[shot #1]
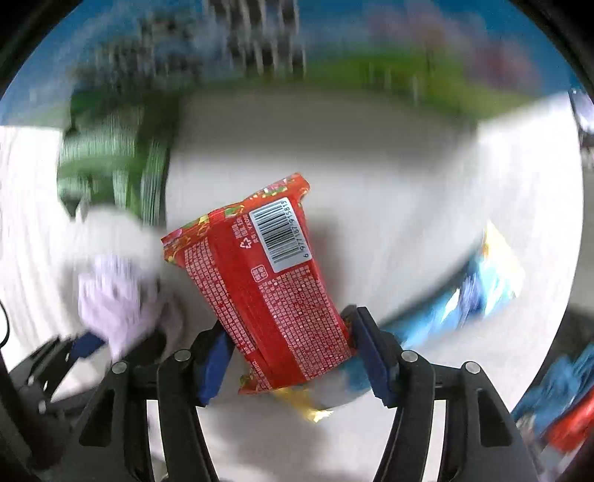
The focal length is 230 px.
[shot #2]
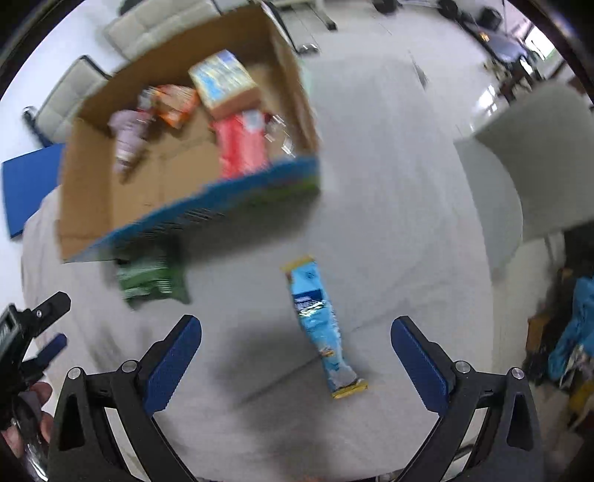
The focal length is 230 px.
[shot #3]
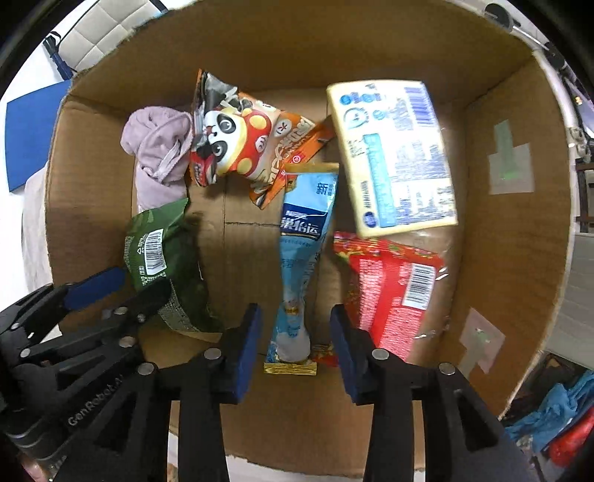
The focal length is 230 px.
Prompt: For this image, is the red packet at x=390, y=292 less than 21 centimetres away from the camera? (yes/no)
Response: yes

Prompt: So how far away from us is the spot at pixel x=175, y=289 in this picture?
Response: 15 centimetres

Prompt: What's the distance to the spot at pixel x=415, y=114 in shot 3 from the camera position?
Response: 9 centimetres

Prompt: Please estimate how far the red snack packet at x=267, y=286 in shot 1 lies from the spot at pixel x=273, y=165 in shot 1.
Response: 7 centimetres

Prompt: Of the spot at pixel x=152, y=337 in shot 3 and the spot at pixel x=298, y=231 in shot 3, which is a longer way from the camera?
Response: the spot at pixel x=152, y=337 in shot 3

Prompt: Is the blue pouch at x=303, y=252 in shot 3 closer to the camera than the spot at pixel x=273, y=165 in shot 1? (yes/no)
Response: no

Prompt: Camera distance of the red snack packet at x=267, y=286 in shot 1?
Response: 10 centimetres

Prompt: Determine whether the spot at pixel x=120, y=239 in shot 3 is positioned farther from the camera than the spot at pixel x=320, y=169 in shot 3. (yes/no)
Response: yes

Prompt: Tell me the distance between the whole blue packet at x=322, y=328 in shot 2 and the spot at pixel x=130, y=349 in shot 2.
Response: 31 centimetres

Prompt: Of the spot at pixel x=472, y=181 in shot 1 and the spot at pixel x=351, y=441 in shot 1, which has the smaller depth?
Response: the spot at pixel x=472, y=181 in shot 1

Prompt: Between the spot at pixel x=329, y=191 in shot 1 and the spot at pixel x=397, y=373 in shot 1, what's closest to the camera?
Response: the spot at pixel x=397, y=373 in shot 1

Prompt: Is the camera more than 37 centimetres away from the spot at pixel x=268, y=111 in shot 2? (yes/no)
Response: no

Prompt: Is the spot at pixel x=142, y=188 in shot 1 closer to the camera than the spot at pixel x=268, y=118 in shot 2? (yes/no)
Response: yes

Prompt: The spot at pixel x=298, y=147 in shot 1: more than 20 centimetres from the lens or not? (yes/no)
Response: no

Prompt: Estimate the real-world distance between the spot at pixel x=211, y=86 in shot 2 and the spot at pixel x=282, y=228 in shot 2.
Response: 20 centimetres

